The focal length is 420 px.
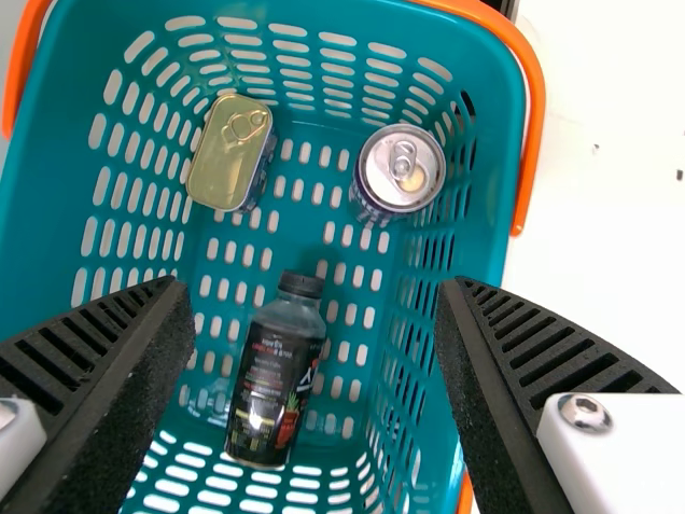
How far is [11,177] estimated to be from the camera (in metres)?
0.209

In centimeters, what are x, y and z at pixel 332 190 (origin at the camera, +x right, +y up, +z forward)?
(-1.0, 6.5, 41.1)

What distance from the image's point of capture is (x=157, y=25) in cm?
26.7

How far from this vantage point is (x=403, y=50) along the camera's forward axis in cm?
27.0

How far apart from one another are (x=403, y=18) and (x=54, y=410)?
0.827 ft

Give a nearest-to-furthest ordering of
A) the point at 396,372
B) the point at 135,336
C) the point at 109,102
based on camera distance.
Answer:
1. the point at 135,336
2. the point at 109,102
3. the point at 396,372

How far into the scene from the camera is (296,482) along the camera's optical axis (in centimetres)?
36.6

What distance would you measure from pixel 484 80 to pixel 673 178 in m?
0.149

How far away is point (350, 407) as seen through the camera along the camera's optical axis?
1.357ft

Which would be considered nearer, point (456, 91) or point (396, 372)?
point (456, 91)

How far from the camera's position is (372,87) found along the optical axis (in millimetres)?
326

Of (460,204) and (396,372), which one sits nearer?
(460,204)

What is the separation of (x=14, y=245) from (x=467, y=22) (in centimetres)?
27.0

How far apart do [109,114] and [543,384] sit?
0.940ft

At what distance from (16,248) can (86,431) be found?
20.0cm

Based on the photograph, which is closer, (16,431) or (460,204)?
(16,431)

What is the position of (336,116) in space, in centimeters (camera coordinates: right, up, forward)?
(-0.5, 13.0, 38.8)

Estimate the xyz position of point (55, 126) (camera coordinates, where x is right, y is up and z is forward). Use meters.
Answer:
(-0.157, 0.071, 0.226)

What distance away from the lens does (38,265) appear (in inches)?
9.21

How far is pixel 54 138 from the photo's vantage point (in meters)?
0.227

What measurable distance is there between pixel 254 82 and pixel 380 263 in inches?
7.82

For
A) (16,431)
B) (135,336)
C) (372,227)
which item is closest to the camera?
(16,431)

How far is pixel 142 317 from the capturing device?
0.099 meters
